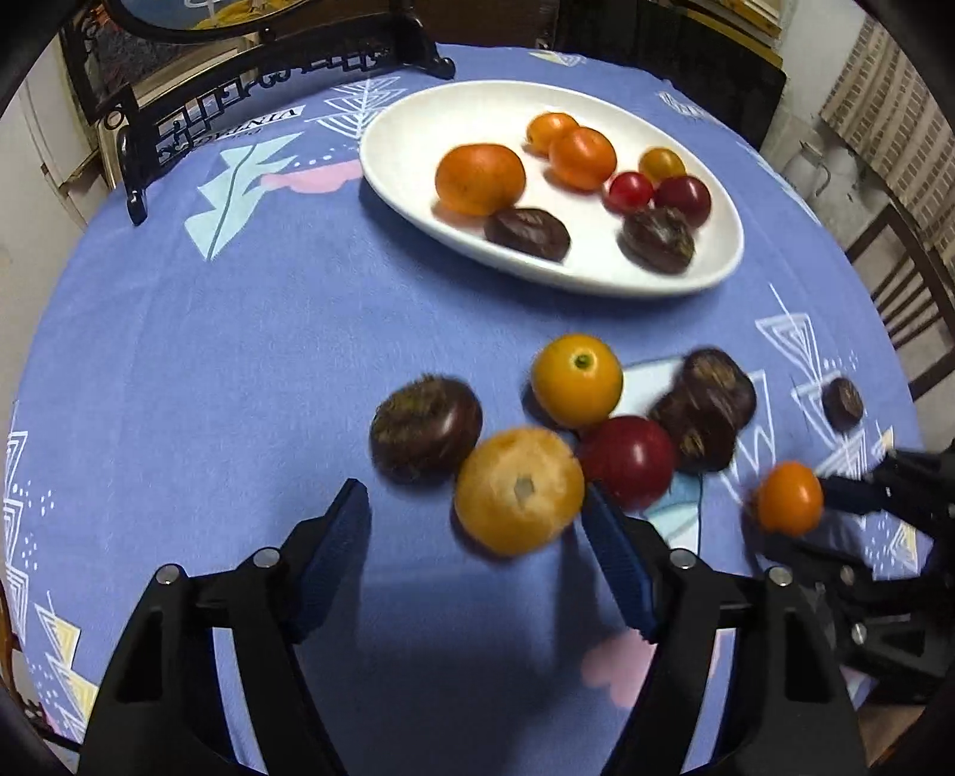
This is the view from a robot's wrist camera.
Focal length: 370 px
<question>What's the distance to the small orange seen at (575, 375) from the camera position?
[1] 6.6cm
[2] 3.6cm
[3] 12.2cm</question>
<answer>[3] 12.2cm</answer>
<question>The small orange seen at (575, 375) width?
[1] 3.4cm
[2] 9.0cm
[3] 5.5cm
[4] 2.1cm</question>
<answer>[1] 3.4cm</answer>
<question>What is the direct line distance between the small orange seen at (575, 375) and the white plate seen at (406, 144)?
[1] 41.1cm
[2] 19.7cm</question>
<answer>[2] 19.7cm</answer>
